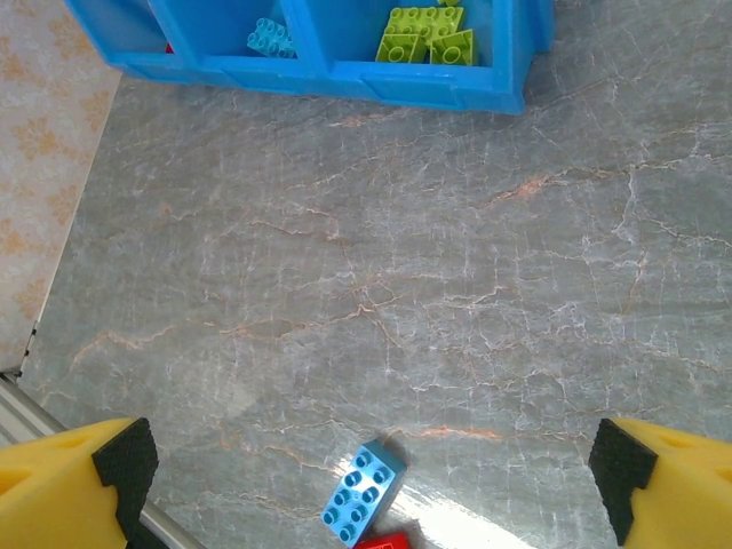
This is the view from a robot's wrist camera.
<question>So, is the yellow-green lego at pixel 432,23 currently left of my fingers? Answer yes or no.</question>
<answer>No.</answer>
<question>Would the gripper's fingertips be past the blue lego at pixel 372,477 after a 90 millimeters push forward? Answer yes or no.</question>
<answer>No.</answer>
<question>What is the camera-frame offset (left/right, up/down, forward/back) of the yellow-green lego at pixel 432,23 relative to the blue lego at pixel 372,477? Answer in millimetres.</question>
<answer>Right: 48 millimeters, up: 335 millimeters, forward: 49 millimeters.</answer>
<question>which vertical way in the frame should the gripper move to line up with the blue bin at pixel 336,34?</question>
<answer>Up.</answer>
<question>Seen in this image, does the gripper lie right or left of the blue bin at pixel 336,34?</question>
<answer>Right.</answer>
